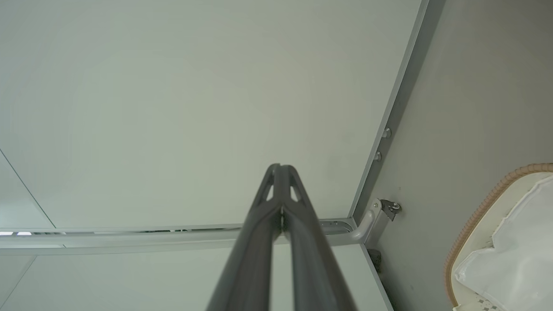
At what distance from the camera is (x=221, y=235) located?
85.7 cm

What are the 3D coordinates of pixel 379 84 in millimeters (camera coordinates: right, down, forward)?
(286, -198, 648)

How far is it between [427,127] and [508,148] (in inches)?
8.65

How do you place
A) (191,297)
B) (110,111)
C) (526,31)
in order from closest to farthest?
1. (526,31)
2. (110,111)
3. (191,297)

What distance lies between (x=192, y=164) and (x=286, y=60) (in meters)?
0.42

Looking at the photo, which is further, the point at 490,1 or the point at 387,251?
the point at 387,251

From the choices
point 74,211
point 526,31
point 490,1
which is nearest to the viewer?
point 526,31

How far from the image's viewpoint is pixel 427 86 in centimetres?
63.0

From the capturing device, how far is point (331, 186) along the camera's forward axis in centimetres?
86.3

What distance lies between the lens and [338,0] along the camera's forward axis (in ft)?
1.71

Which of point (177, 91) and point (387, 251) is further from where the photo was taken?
point (387, 251)

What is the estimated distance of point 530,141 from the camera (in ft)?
1.27

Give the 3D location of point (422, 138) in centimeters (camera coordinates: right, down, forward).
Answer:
(40.8, -4.7, 65.2)

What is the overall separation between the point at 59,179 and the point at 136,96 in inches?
15.89

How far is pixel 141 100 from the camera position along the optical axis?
1.959ft

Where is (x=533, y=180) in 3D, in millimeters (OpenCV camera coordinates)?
(328, 33, 287)

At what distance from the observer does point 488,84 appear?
46.1 cm

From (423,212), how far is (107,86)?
0.90m

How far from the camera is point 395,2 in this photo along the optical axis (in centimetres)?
53.2

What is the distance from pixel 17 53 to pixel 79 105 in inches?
6.42

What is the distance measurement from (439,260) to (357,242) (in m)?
0.29

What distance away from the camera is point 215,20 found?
0.52m

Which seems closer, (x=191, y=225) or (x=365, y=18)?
(x=365, y=18)
